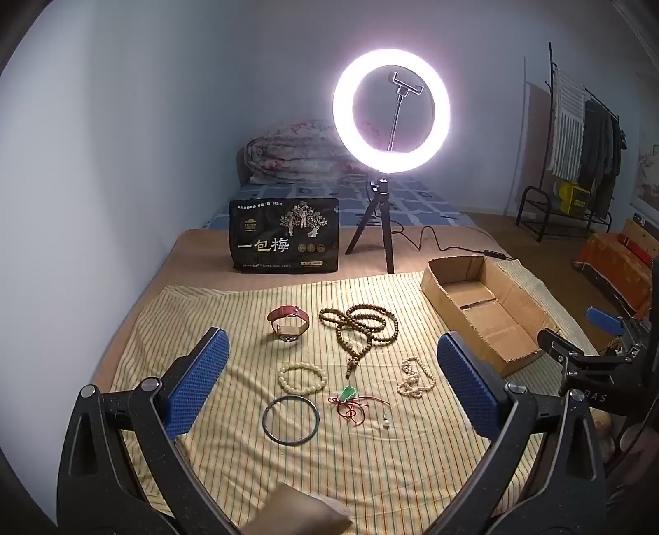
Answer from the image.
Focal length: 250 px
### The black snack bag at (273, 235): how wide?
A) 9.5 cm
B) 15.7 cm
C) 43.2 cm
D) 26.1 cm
B)

